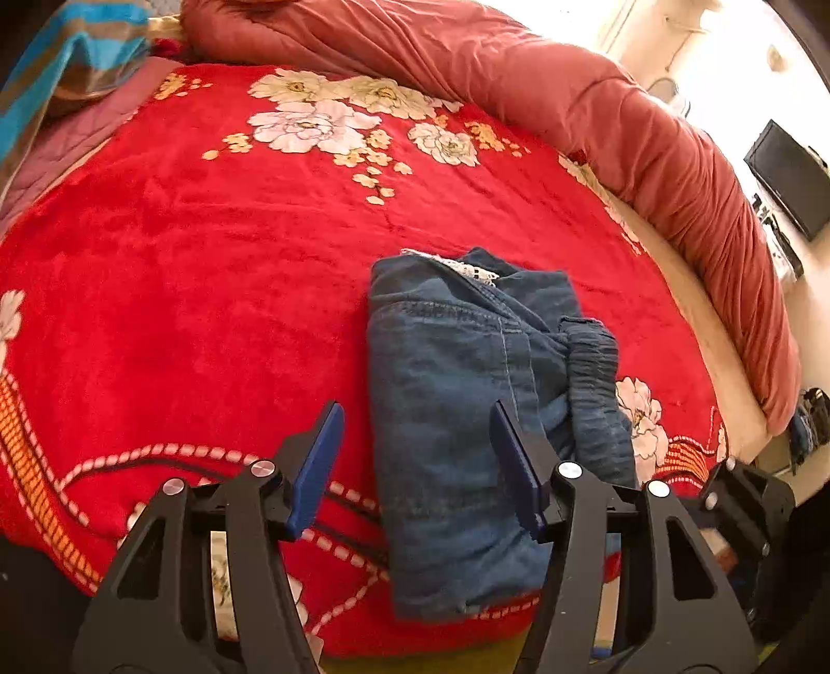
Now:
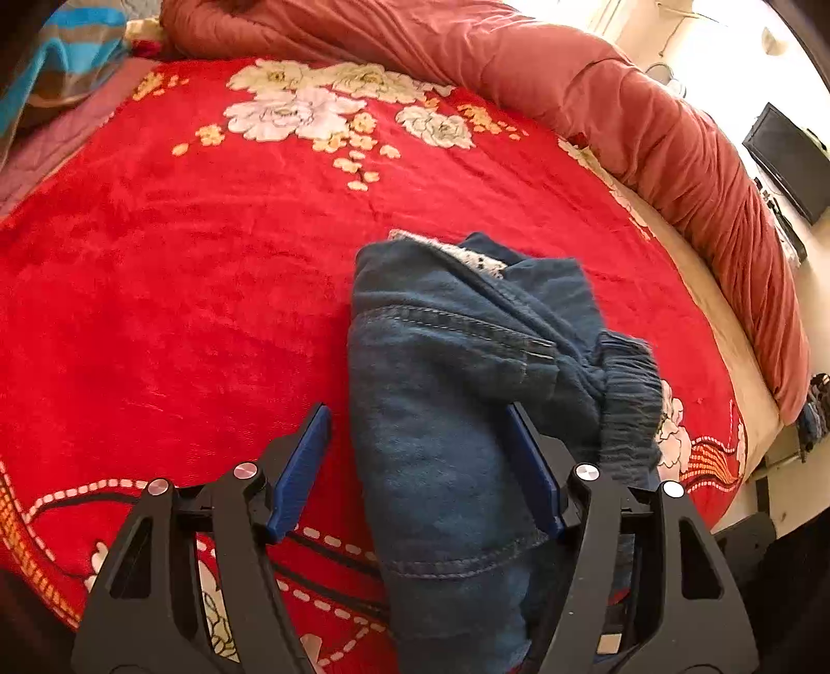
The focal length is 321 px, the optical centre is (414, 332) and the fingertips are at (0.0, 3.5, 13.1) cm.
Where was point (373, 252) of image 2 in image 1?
[387, 264]
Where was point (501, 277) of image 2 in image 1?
[494, 285]
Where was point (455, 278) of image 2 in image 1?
[454, 286]
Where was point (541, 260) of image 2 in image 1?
[532, 272]
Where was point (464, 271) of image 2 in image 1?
[461, 280]
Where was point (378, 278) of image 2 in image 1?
[391, 283]
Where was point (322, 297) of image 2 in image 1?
[346, 297]
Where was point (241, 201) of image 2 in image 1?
[274, 209]
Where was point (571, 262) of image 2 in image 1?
[560, 274]
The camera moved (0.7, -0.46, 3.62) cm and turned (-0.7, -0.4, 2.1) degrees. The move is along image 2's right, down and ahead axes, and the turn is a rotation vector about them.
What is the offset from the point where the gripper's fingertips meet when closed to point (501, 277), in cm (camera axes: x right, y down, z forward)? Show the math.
In image 1: (494, 285)
Lens distortion: small
Corrected for the turn = (494, 285) rotated by (0.7, 0.4, -2.1) degrees = (495, 278)
Disparity in x = 495 - 501 = -6 px, too small to triangulate
Depth ≈ 17.3 cm
Right of the camera ≈ 4.9 cm
Down from the camera ≈ -3.1 cm
Offset = (right, down, depth) - fingertips = (4.9, -3.1, 17.3) - (0.0, 3.5, 13.1) = (4.9, -6.6, 4.2) cm
If I closed now, would that point be between the fingertips? no
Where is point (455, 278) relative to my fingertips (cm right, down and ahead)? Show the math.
In image 1: (454, 286)
Lens distortion: small
Corrected for the turn = (454, 286) rotated by (0.7, 0.4, -2.1) degrees = (455, 280)
Disparity in y = 280 - 278 = 2 px, too small to triangulate
Depth ≈ 14.1 cm
Right of the camera = (x - centre x) * depth / focal length = (455 - 414) * 14.1 / 321 = 1.8 cm
Down from the camera = (y - centre y) * depth / focal length = (278 - 332) * 14.1 / 321 = -2.4 cm
Offset = (right, down, depth) - fingertips = (1.8, -2.4, 14.1) - (0.0, 3.5, 13.1) = (1.8, -5.9, 1.0) cm
If I closed now, would that point be between the fingertips? no
